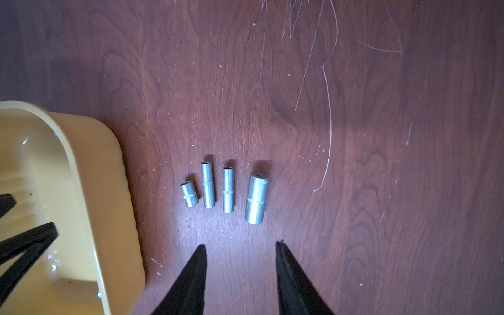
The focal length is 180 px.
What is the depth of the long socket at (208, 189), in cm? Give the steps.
Real size ≈ 4.8 cm
Opposite edges: (206, 161), (210, 208)
Size in pixels = √((210 − 206)² + (208 − 161)²) = 47 px
Depth = focal length × real size ÷ size in pixels = 180 × 4.8 ÷ 47 = 18.4 cm
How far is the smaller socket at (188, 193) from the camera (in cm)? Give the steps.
Real size ≈ 2.5 cm
Opposite edges: (185, 182), (193, 206)
Size in pixels = √((193 − 185)² + (206 − 182)²) = 25 px
Depth = focal length × real size ÷ size in pixels = 180 × 2.5 ÷ 25 = 18.0 cm
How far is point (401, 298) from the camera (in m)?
0.19
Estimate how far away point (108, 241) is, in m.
0.17
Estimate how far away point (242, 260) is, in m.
0.20
